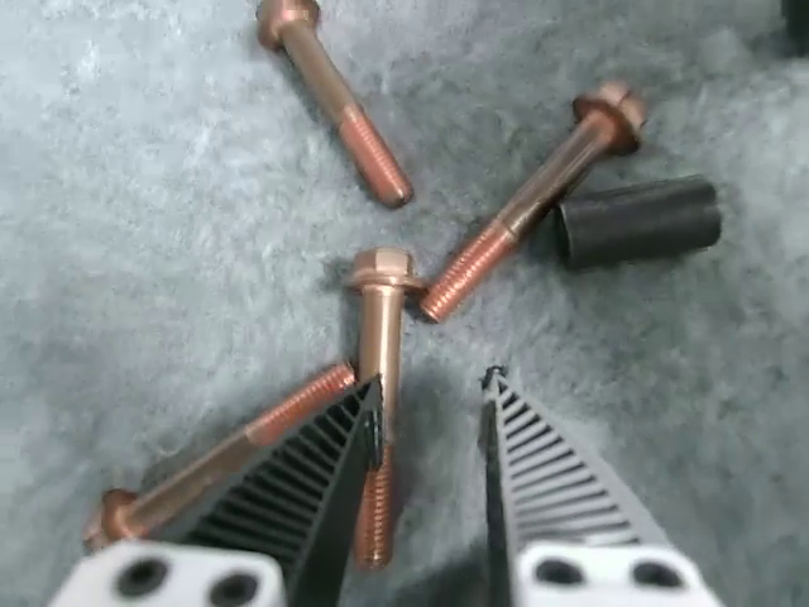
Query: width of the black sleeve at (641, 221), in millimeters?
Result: Roughly 18 mm.
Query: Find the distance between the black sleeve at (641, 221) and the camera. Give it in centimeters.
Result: Roughly 13.3 cm.
